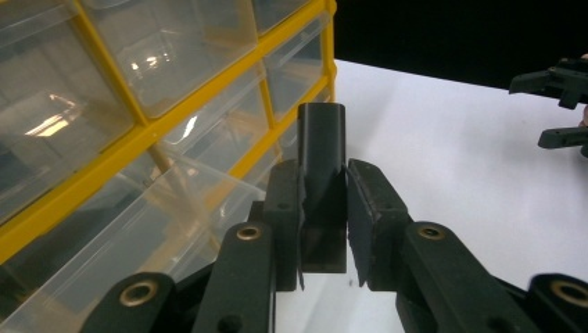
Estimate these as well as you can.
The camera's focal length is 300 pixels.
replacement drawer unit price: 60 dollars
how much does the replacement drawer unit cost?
60 dollars
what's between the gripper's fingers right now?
a black rectangular object
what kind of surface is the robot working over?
a plain white tabletop
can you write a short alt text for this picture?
a black gripper holds a dark rectangular object beside clear plastic drawers in a yellow frame.
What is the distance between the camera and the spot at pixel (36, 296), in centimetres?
about 14 cm
